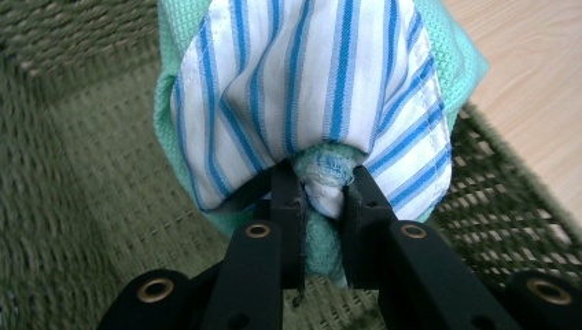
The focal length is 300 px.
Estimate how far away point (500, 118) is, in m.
0.31
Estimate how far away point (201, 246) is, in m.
0.24
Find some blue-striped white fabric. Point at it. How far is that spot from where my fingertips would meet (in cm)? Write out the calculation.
Where the fingertips would meet: pixel (316, 185), depth ≈ 11.4 cm
Blue-striped white fabric: pixel (308, 72), depth ≈ 7.9 cm
Ahead = object depth - fingertip depth = 7.9 - 11.4 = -3.5 cm
Right of the fingertips ≈ -0.5 cm
Down from the fingertips ≈ -3.2 cm
Total distance = sqrt(ahead^2 + right^2 + down^2) = sqrt((-3.5)^2 + (-0.5)^2 + (-3.2)^2) = 4.8 cm
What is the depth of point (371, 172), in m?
0.10
